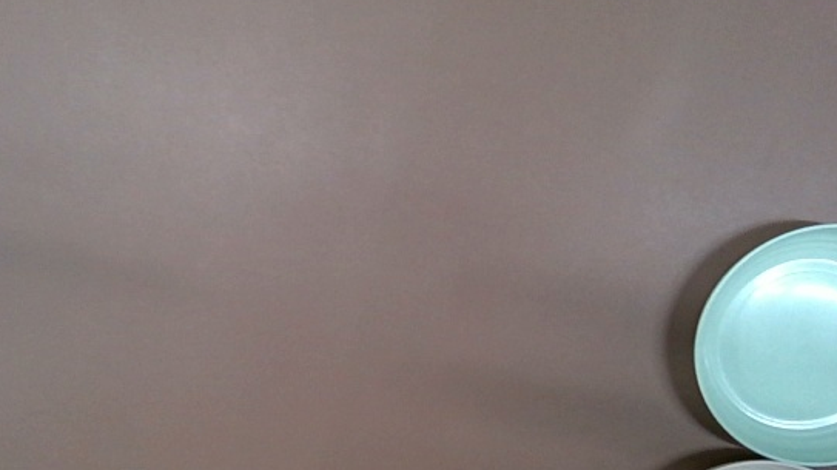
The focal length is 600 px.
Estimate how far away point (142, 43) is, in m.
0.502
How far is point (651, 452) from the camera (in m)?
0.517
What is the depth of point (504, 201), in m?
0.497
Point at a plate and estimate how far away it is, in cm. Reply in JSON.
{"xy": [776, 325], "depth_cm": 48.3}
